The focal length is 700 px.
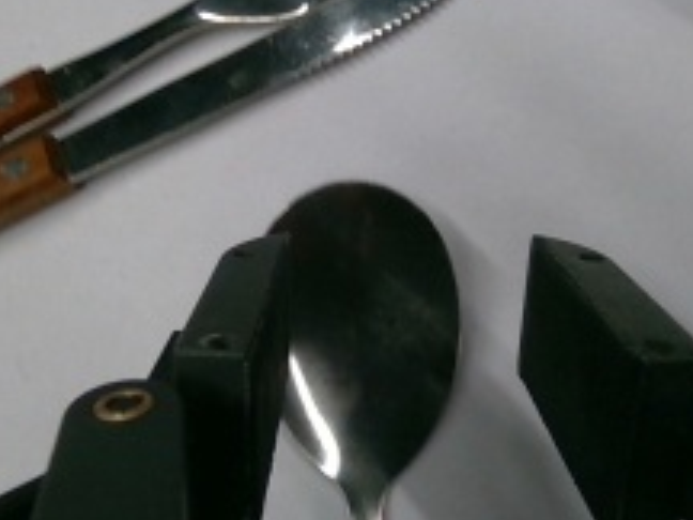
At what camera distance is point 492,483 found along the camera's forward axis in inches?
4.53

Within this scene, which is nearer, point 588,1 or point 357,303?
point 357,303

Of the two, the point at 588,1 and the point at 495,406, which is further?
the point at 588,1

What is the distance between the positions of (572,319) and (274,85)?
90 mm

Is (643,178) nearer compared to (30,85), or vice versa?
(643,178)

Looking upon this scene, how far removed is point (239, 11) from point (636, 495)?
13.3 cm

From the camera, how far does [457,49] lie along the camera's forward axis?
0.148 meters

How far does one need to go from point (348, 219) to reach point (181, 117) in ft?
0.168

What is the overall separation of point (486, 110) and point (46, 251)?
9.8 cm

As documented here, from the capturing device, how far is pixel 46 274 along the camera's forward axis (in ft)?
0.483

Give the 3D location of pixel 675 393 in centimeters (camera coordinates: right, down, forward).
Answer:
(3.2, 1.3, 6.8)

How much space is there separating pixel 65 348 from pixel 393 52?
9.2 cm

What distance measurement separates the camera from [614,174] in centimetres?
13.1

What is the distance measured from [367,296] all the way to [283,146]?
0.050 m

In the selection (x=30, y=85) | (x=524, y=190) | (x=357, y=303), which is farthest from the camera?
(x=30, y=85)

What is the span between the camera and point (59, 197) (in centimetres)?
15.3

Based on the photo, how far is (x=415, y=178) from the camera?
13.9 cm

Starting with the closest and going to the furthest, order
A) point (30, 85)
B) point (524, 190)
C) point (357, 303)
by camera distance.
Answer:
point (357, 303), point (524, 190), point (30, 85)

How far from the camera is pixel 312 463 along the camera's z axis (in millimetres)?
111

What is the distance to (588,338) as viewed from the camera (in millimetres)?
79

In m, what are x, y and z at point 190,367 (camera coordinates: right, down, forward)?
(-0.016, 0.011, 0.070)

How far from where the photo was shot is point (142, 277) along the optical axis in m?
0.142

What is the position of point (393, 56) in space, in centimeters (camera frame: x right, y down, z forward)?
(1.0, -4.5, 15.1)
